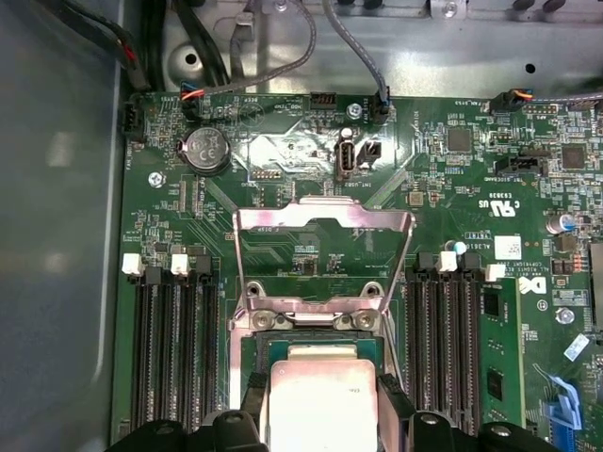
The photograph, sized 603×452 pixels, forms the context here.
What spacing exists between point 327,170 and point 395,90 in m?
0.063

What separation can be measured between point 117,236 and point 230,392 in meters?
0.088

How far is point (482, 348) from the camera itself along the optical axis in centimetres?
16.6

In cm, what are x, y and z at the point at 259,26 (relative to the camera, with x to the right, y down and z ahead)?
(-2.3, -11.0, 20.0)

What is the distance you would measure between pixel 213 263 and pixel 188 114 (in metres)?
0.070

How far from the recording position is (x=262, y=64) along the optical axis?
199mm

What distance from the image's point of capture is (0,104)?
4.12 inches

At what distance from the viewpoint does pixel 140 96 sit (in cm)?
18.0

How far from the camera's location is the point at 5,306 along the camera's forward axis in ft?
0.351

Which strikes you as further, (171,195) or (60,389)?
(171,195)

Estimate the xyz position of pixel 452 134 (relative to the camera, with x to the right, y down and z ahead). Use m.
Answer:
(0.074, -0.048, 0.183)

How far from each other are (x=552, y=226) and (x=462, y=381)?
8.6 centimetres

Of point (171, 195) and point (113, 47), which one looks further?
point (171, 195)

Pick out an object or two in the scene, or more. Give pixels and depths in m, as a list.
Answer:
- cpu cover (322,214): 0.123 m

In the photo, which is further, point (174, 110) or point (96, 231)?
point (174, 110)

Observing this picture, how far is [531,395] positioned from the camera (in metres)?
0.172

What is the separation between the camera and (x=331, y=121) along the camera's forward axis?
0.182 metres

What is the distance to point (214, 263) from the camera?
173 millimetres
